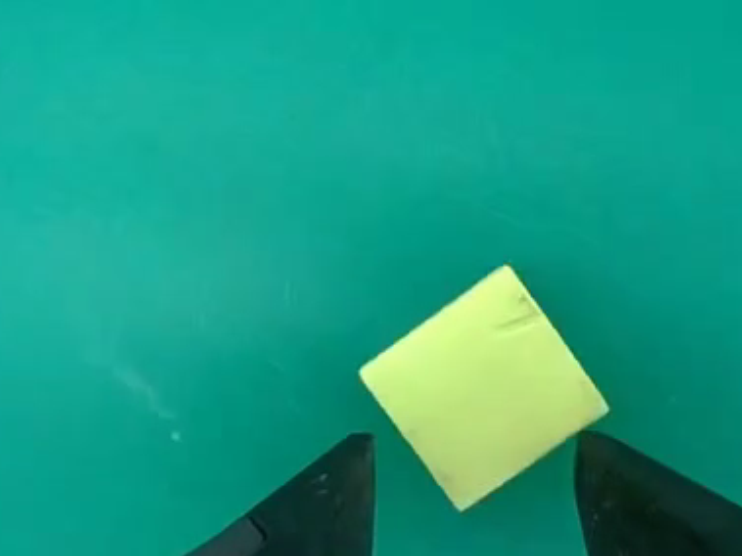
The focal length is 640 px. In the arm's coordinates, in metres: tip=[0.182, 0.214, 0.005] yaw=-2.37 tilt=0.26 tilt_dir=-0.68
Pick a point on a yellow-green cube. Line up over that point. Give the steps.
Yellow-green cube: at (482, 384)
Spot straight below the gripper: (472, 469)
Offset right in the picture ≈ 0.001 m
Offset up in the picture ≈ 0.014 m
Picture right, in the arm's axes = (cos(yaw), sin(yaw)) = (cos(-2.37), sin(-2.37)) = (-0.717, -0.697)
Picture up, in the arm's axes = (-sin(yaw), cos(yaw)) = (0.697, -0.717)
Move = offset right × picture right + offset up × picture up = 0.001 × (-0.717, -0.697) + 0.014 × (0.697, -0.717) = (0.009, -0.011) m
Goal = tip + move = (0.182, 0.214) + (0.009, -0.011) = (0.191, 0.203) m
Distance to move = √(0.009² + (-0.011)²) = 0.014 m
Lined up before the move (within 0.02 m)? 0.014 < 0.02, so yes
